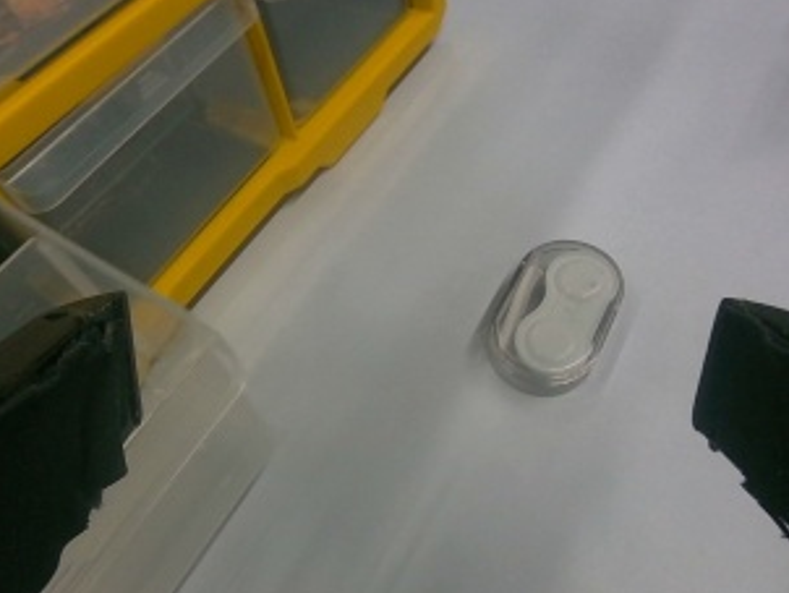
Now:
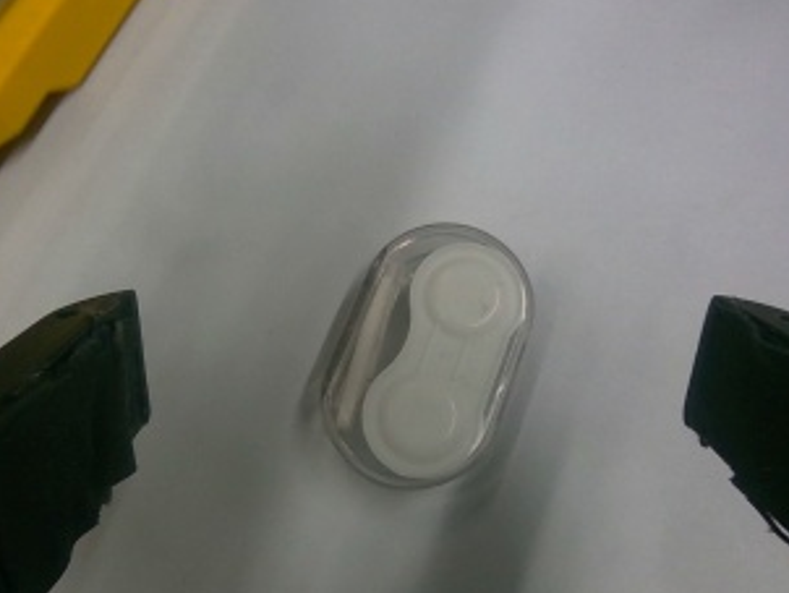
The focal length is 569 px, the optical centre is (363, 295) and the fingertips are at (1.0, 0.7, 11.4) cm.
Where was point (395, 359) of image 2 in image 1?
[537, 308]
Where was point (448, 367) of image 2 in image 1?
[569, 315]
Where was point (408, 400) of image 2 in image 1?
[544, 331]
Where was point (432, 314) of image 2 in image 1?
[559, 287]
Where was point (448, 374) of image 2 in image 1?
[569, 319]
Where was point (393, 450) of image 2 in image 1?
[533, 357]
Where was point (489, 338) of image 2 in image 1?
[595, 302]
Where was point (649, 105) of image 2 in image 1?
[704, 193]
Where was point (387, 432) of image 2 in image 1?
[530, 347]
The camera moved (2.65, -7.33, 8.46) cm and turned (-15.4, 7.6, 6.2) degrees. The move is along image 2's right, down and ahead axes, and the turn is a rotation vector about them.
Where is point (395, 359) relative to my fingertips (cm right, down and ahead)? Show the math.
Same point in image 1: (537, 308)
Lens distortion: small
Without the rotation = (537, 308) rotated by (15.4, -7.6, -6.2) degrees = (453, 139)
Parallax in y = 139 - 359 = -220 px
Pixels from centre = 139 - 295 = -156 px
Depth = (focal length * move down - pixels from centre * move ahead) / parallax = (569 * (-7.33) - (-156) * 8.46) / (-220) = (-4170.77 - (-1319.76)) / (-220) = -2851.01 / (-220) = 13.0 cm
Right of the camera = (x - centre x) * depth / focal length = (395 - 363) * 13.0 / 569 = 0.7 cm
Down from the camera = (y - centre y) * depth / focal length = (359 - 295) * 13.0 / 569 = 1.5 cm
Offset = (right, down, depth) - fingertips = (0.7, 1.5, 13.0) - (1.0, 0.7, 11.4) = (-0.3, 0.8, 1.6) cm
Would the fingertips close on that exact spot? maybe
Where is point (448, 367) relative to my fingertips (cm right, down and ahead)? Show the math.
Same point in image 1: (569, 315)
Lens distortion: small
Without the rotation = (569, 315) rotated by (15.4, -7.6, -6.2) degrees = (485, 143)
Parallax in y = 143 - 367 = -224 px
Pixels from centre = 143 - 295 = -152 px
Depth = (focal length * move down - pixels from centre * move ahead) / parallax = (569 * (-7.33) - (-152) * 8.46) / (-224) = (-4170.77 - (-1285.92)) / (-224) = -2884.85 / (-224) = 12.9 cm
Right of the camera = (x - centre x) * depth / focal length = (448 - 363) * 12.9 / 569 = 1.9 cm
Down from the camera = (y - centre y) * depth / focal length = (367 - 295) * 12.9 / 569 = 1.6 cm
Offset = (right, down, depth) - fingertips = (1.9, 1.6, 12.9) - (1.0, 0.7, 11.4) = (0.9, 0.9, 1.5) cm
Would the fingertips close on that exact spot? maybe
